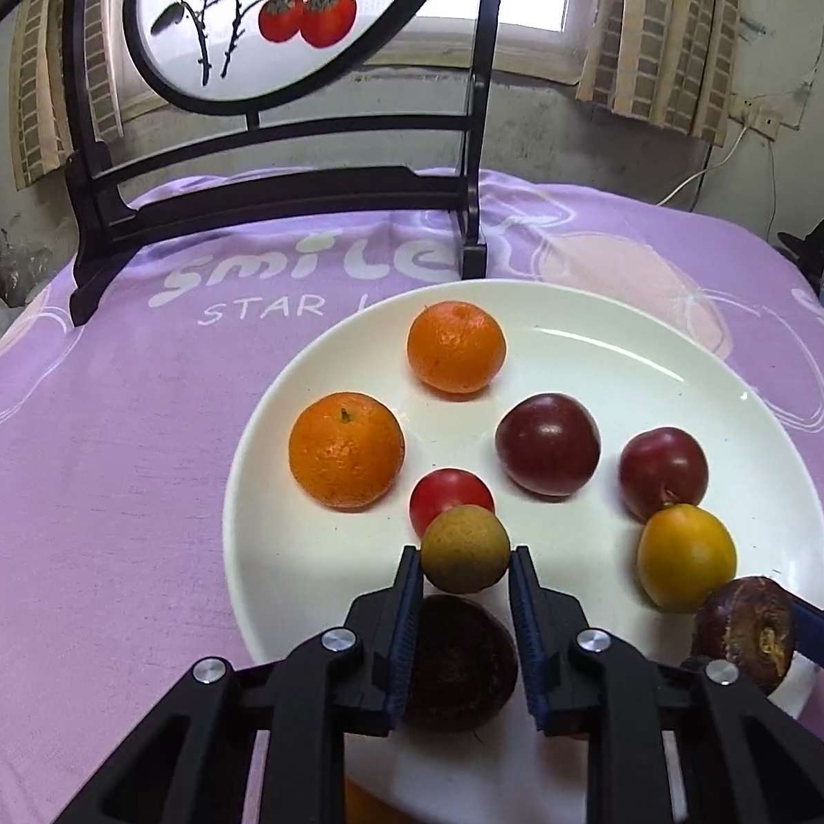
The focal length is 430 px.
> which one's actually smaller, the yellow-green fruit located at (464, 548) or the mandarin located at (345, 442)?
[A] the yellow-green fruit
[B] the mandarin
A
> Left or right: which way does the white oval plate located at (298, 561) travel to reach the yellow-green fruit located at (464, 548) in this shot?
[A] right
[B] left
A
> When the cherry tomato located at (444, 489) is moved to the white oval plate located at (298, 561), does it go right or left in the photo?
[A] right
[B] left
B
